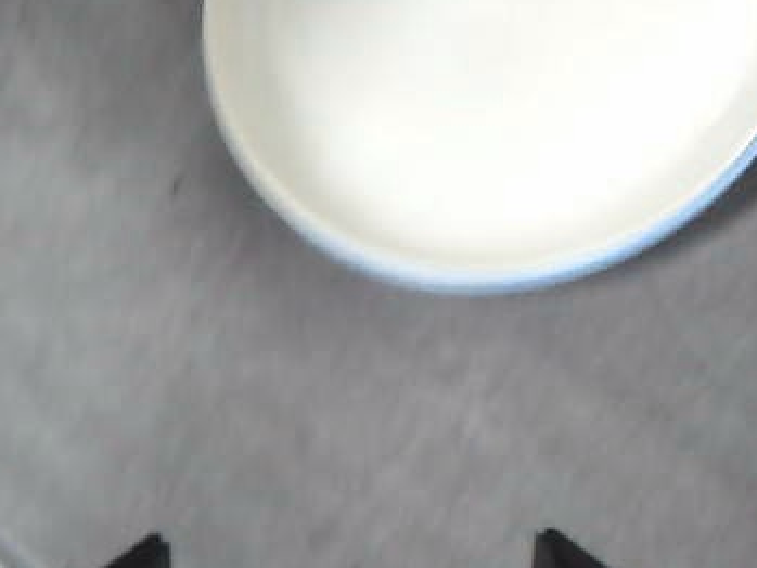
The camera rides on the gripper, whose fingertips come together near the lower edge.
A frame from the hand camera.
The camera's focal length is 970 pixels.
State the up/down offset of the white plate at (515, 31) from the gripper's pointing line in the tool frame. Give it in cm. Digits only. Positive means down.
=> -4.6
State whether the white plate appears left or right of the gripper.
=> right
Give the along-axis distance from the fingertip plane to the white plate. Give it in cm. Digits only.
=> 25.4
